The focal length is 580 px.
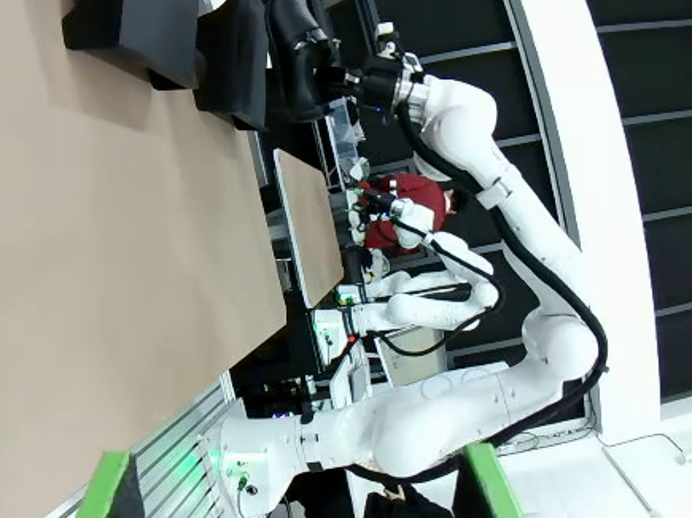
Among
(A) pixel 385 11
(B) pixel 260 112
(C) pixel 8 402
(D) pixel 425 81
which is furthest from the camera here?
(A) pixel 385 11

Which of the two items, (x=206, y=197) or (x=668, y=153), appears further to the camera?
(x=668, y=153)

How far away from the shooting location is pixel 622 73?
4.16 m

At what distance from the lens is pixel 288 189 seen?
2175mm

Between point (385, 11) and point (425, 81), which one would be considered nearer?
point (425, 81)

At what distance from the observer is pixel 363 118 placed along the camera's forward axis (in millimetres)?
4955

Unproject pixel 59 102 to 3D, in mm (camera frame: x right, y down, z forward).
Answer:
(-271, -155, 493)

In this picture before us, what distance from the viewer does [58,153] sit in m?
0.48

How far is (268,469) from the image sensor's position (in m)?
0.99

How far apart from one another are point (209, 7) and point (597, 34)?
13.272 feet

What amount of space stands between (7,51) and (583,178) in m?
4.43

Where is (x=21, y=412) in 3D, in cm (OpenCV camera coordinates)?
(-23.0, 10.7, 35.4)

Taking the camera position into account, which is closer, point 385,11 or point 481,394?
point 481,394

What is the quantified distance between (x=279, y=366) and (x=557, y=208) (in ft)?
10.37

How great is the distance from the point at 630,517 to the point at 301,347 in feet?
8.74

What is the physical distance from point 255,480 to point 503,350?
3.96 meters

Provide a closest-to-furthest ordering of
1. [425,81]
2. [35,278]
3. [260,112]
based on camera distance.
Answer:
[35,278]
[425,81]
[260,112]

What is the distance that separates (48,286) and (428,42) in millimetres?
4672

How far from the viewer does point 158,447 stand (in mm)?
808

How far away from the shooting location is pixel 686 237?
4.20 m

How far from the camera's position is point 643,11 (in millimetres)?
4082

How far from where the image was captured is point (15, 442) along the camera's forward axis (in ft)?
1.11

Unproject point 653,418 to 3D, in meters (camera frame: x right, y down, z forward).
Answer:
(2.598, 1.283, 4.244)
